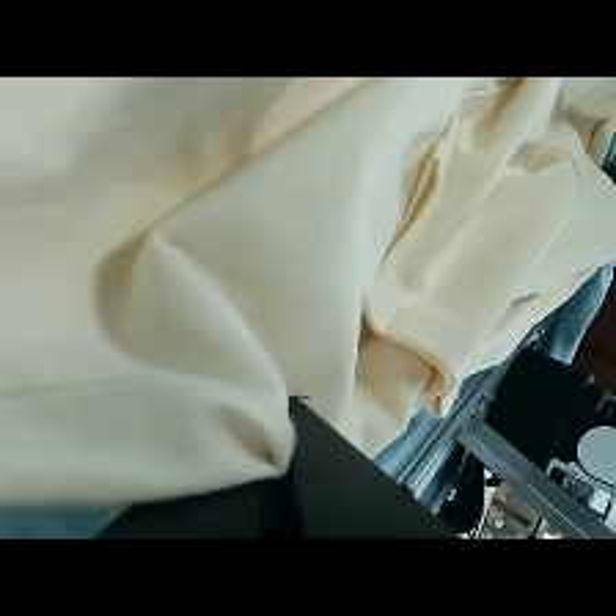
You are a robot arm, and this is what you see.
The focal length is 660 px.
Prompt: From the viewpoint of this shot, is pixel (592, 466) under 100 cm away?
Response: Yep

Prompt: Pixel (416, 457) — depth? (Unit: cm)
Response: I'd say 55.5 cm.

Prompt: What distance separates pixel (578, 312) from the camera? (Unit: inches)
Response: The depth is 28.0 in.

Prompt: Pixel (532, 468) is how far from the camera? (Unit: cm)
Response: The depth is 58.0 cm.

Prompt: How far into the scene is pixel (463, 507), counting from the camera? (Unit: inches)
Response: It's 27.8 in away.

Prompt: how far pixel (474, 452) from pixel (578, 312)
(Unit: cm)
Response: Estimated: 22.9 cm.

